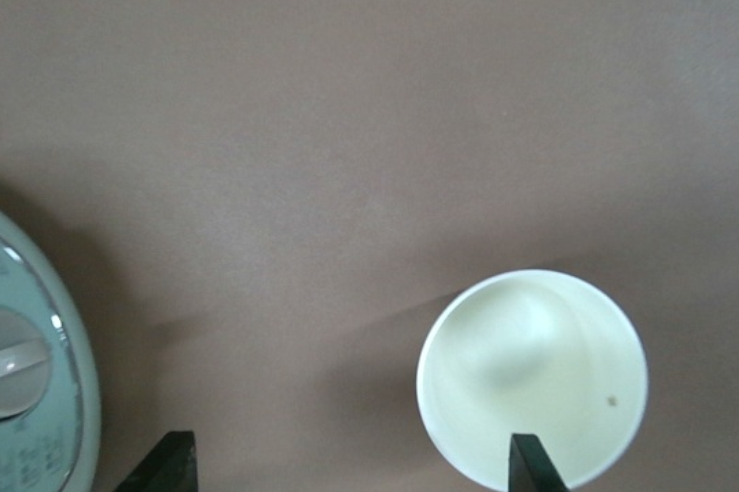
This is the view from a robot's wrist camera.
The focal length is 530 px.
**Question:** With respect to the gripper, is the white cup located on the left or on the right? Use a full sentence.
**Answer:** With the gripper as reference, the white cup sits to the right.

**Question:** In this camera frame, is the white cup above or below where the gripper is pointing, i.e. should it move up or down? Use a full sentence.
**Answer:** To aim directly at the white cup, the end effector must shift, in its own camera frame, up.

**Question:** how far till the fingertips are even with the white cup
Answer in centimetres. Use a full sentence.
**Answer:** The forward distance from the fingertips along the gripper's axis to the white cup is 9.2 cm.

